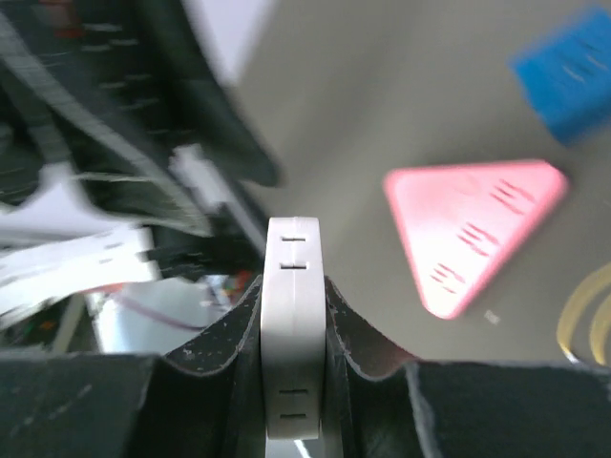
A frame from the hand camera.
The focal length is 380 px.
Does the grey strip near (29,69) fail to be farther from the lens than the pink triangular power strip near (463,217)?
yes

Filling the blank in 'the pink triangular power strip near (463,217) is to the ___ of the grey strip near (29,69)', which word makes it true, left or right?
right

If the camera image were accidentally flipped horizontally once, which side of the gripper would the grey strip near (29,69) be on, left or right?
right

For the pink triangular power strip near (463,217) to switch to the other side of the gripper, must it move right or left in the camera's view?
left

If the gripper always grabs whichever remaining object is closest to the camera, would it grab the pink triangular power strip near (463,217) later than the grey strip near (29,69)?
yes

